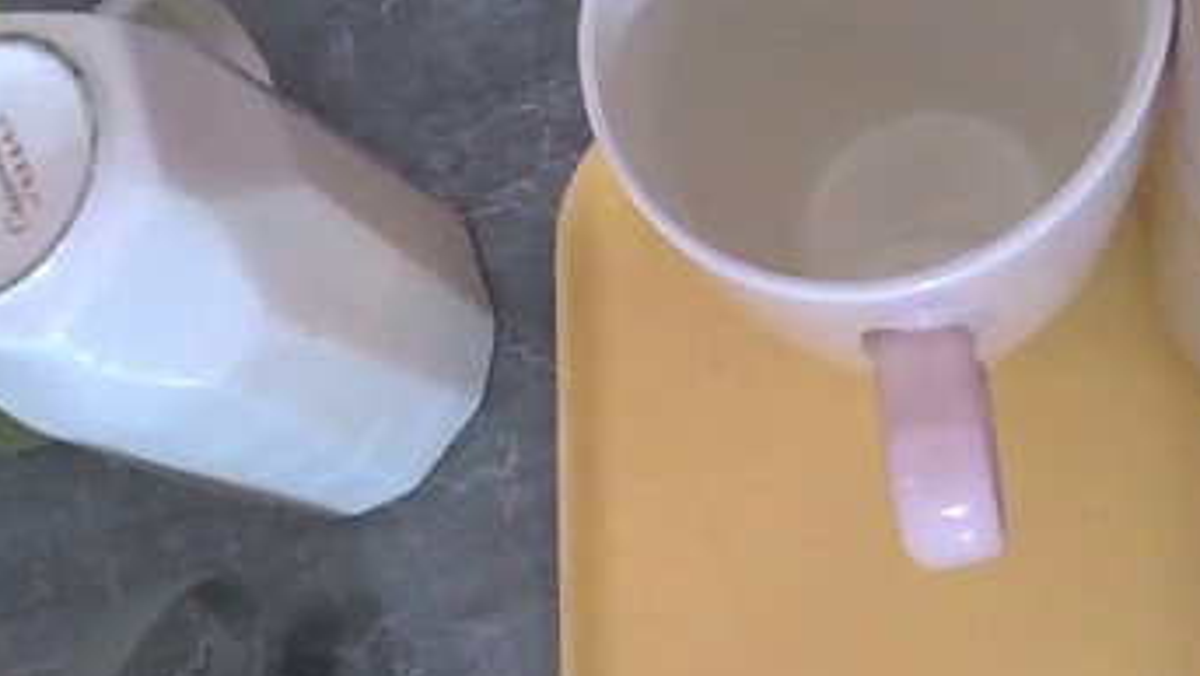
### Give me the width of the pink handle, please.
1.5 cm.

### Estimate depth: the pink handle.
18.8 cm.

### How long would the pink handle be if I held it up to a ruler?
3.4 cm.

